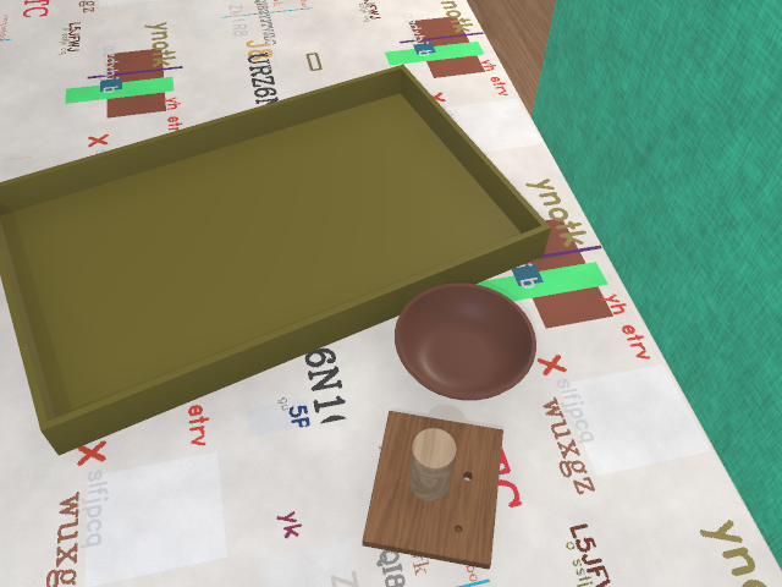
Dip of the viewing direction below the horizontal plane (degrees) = 51
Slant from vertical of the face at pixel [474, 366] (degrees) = 90
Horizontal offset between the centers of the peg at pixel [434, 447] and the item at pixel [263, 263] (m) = 0.24
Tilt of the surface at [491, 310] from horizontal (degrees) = 51
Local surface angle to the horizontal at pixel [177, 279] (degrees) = 0
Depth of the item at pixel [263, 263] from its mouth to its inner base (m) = 0.03
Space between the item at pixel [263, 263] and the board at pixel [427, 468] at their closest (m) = 0.07
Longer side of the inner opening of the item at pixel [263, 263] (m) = 0.37
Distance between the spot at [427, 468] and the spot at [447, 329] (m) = 0.14
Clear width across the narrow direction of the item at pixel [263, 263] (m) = 0.23
